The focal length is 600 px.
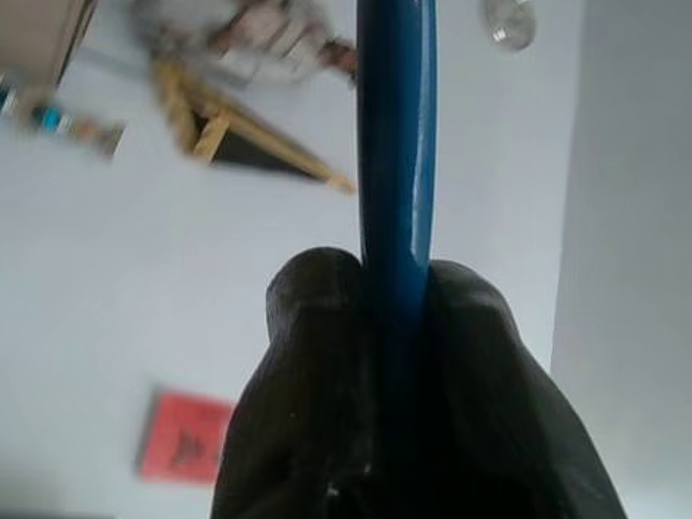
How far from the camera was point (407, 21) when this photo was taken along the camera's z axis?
78mm

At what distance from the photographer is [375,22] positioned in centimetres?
7.9

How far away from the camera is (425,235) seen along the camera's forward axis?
0.276 ft

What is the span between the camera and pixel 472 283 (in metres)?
0.084

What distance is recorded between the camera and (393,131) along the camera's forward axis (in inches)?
3.11

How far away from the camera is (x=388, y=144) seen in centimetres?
7.9
